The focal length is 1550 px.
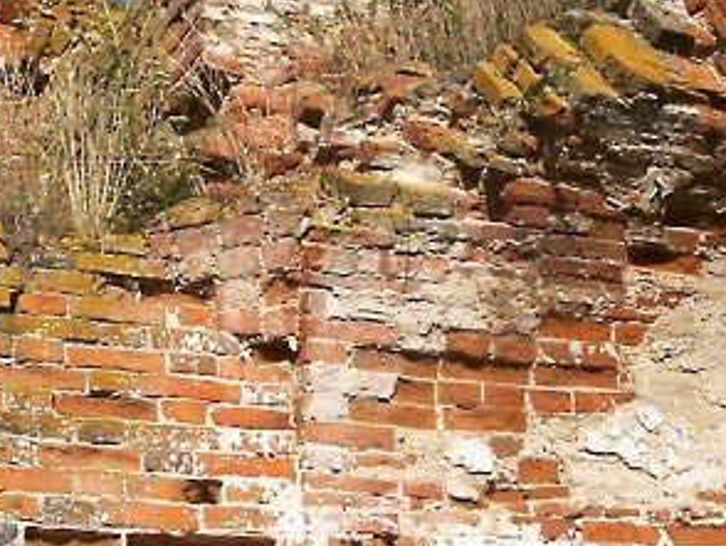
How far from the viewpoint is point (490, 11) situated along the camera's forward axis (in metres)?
5.22

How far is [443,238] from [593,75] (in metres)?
0.69

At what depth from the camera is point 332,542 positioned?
3.91 meters

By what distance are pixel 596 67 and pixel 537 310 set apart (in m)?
0.78

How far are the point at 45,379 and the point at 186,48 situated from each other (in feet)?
7.78

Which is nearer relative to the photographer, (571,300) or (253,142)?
(571,300)

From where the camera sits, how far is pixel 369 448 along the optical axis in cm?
405

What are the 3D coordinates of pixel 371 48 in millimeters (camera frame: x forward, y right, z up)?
(5334, 30, 777)

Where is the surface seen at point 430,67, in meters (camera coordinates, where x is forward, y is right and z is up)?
(4.98, 0.22, 0.66)

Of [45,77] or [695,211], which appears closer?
[695,211]

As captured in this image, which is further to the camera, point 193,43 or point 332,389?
point 193,43

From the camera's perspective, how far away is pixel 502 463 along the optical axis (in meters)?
4.17

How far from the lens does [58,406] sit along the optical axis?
3.89 metres

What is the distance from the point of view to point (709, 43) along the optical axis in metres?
4.65

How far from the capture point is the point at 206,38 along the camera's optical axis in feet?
19.3

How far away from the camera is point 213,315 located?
4.18 meters

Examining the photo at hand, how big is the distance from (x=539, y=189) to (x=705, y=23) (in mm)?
787

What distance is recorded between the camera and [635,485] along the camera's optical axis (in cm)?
429

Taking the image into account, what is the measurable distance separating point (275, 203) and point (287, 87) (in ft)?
4.08

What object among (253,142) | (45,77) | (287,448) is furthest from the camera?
(45,77)

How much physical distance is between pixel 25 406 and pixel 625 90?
192 centimetres

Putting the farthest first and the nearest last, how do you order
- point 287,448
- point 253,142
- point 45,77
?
point 45,77
point 253,142
point 287,448

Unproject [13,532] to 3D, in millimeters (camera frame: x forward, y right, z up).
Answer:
(3667, -805, -596)
